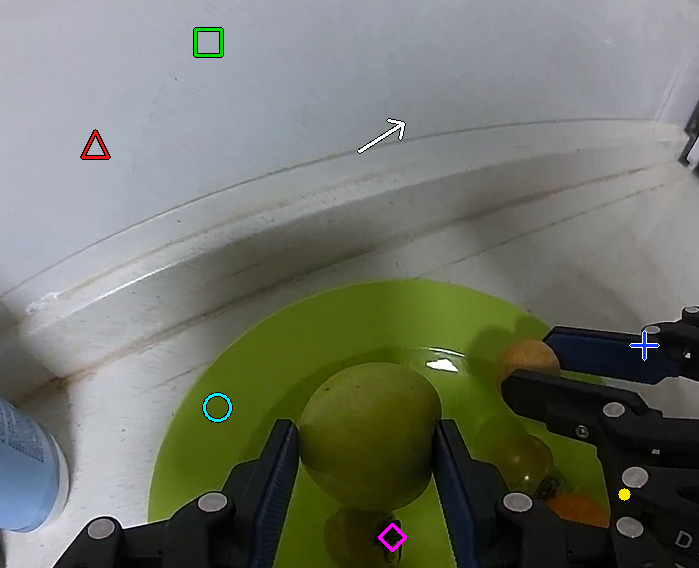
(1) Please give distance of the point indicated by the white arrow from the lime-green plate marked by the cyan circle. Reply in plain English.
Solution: The 3D distance between the point indicated by the white arrow and the lime-green plate marked by the cyan circle comes to 166 millimetres.
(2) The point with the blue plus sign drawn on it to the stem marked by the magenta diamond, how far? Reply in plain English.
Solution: The distance from the point with the blue plus sign drawn on it to the stem marked by the magenta diamond is 114 millimetres.
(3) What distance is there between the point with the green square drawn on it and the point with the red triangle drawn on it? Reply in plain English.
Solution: The distance separating the point with the green square drawn on it and the point with the red triangle drawn on it is roughly 58 millimetres.
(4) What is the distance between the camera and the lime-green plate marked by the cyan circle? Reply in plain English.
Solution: From the lens, the lime-green plate marked by the cyan circle is about 151 millimetres away.
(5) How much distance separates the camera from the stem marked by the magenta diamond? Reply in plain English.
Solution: The estimated depth of the stem marked by the magenta diamond from the camera is 112 millimetres.
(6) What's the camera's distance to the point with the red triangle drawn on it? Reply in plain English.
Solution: From where the picture was taken, the point with the red triangle drawn on it is about 121 millimetres away.
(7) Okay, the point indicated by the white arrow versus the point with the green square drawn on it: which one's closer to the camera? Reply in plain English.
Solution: In this photo, of the point indicated by the white arrow and the point with the green square drawn on it, the one closer to the camera is the point with the green square drawn on it.
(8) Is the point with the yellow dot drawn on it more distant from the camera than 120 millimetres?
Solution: No.
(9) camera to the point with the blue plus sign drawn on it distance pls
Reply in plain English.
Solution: The z-distance from the camera to the point with the blue plus sign drawn on it is 109 millimetres.
